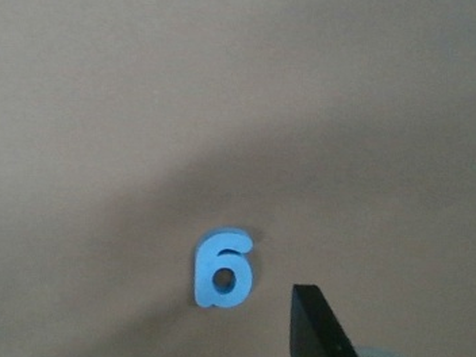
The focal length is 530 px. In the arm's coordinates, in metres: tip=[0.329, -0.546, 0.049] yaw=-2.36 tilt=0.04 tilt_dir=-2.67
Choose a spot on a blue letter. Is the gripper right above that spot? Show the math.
Blue letter: at (225, 275)
Where the gripper would land: (141, 243)
Offset right in the image ≈ 0.035 m
Offset up in the image ≈ -0.014 m
Image right, in the arm's axes = (cos(yaw), sin(yaw)) = (cos(-2.36), sin(-2.36)) = (-0.710, -0.704)
Image up, in the arm's axes = (-sin(yaw), cos(yaw)) = (0.704, -0.710)
Move = offset right * image right + offset up * image up = 0.035 * (-0.710, -0.704) + (-0.014) * (0.704, -0.710) = (-0.035, -0.015) m
Goal = tip + move = (0.329, -0.546) + (-0.035, -0.015) = (0.294, -0.561) m
Length of the move = sqrt((-0.035)^2 + (-0.015)^2) = 0.038 m
Lined up (within 0.02 m)? 0.038 >= 0.02, so no
